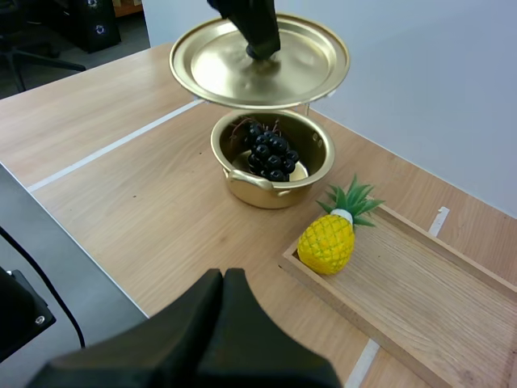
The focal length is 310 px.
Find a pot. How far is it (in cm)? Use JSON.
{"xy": [305, 137], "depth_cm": 46.8}
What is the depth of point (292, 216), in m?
0.430
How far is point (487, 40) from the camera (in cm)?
37.5
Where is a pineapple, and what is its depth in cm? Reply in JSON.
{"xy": [325, 246], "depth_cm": 32.7}
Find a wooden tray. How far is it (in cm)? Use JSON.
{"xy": [430, 305], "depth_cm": 35.6}
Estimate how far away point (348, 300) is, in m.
0.333
